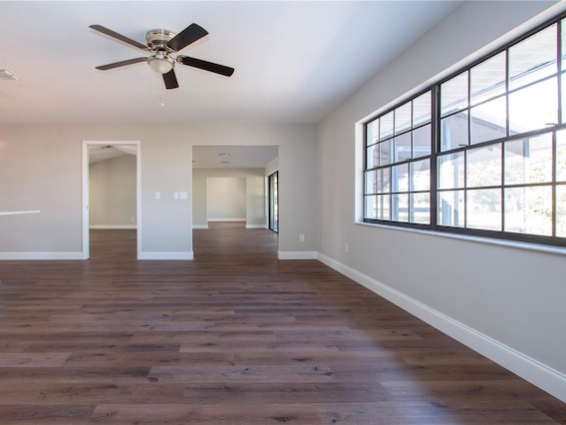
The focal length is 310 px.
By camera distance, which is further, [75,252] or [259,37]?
[75,252]

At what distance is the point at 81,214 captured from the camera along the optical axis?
543 centimetres

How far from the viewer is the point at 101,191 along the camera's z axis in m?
12.0

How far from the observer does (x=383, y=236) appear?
3349 mm

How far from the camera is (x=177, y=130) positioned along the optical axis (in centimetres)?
543

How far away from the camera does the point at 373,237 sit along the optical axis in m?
3.56

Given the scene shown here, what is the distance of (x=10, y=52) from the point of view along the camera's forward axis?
2779 mm

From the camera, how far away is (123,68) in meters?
3.13

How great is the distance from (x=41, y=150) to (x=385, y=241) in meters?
6.00

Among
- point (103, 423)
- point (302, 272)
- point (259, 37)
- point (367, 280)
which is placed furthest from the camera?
point (302, 272)

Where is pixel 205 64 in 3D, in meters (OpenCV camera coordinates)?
(-0.64, -1.22, 2.50)

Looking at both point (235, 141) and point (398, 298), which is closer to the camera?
point (398, 298)

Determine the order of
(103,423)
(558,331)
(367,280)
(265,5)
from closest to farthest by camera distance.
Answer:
(103,423), (558,331), (265,5), (367,280)

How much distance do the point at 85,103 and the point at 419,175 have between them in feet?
14.5

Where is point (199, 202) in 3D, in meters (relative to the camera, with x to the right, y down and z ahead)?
(-3.54, -0.45, 12.84)

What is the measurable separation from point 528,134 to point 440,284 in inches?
47.8

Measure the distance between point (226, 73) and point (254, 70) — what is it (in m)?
0.77

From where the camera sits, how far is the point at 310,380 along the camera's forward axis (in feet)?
5.69

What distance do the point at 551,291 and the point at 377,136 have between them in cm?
253

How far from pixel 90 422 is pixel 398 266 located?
2.67 metres

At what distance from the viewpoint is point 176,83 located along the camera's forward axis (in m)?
2.95

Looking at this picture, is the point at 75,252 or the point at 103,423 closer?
the point at 103,423

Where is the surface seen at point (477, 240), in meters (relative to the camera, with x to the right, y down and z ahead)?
(1.32, 0.19, 2.11)
